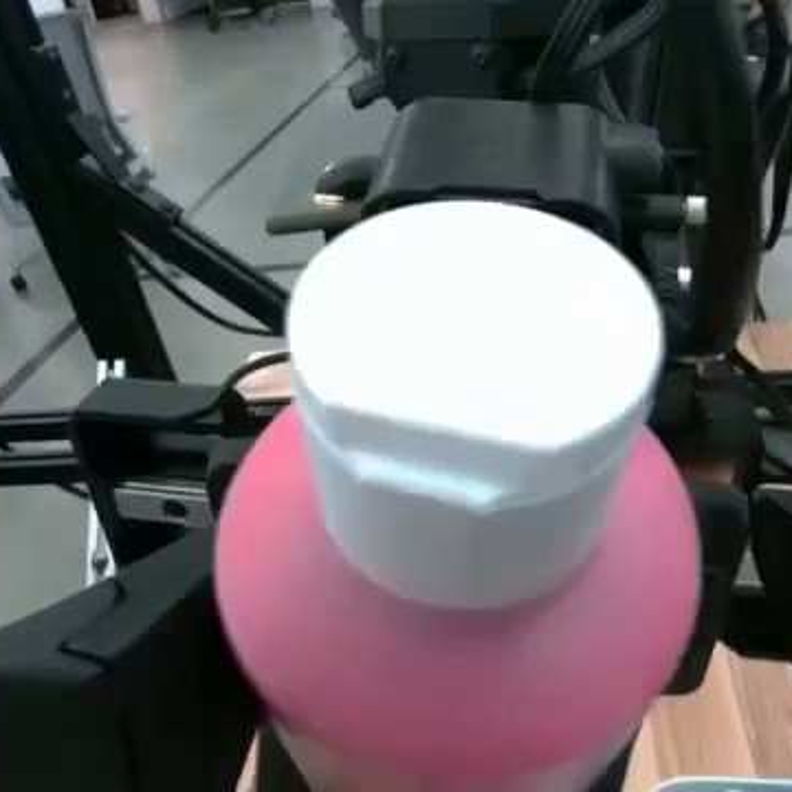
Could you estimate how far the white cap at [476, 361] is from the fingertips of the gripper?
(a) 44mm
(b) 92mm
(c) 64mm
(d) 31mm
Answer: c
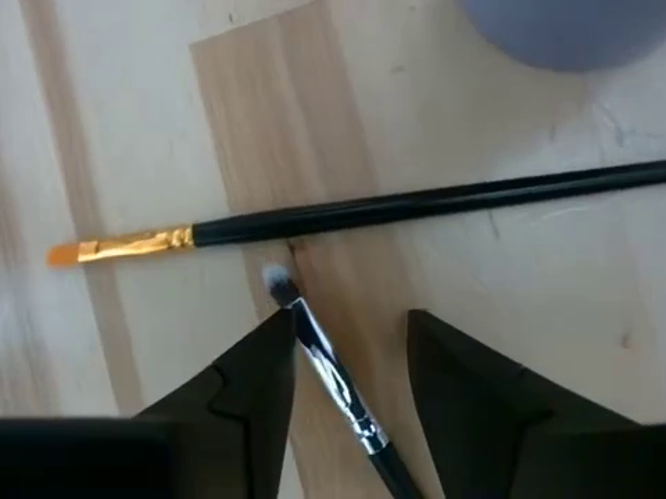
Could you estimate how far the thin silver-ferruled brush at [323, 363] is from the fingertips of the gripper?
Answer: 13mm
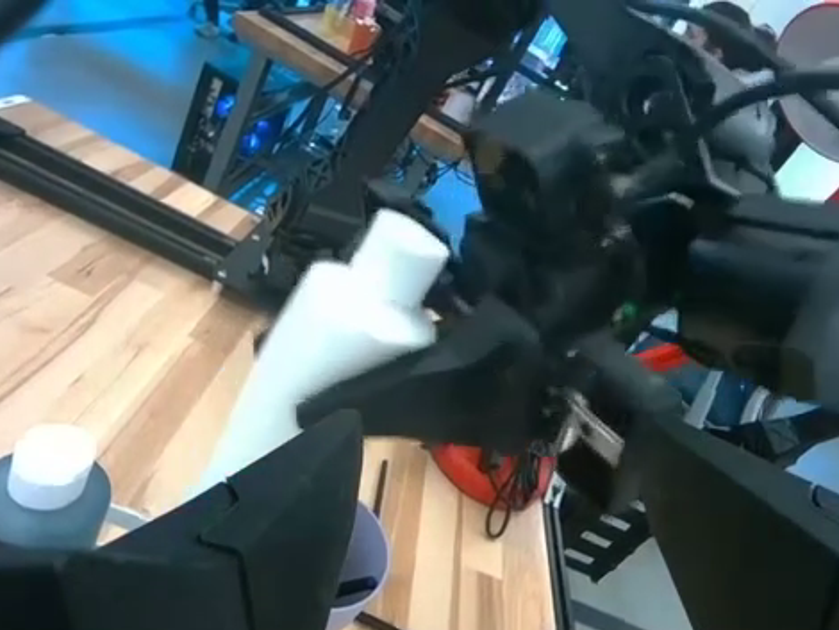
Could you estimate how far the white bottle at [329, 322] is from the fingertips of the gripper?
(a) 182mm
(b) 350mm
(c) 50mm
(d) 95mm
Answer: d
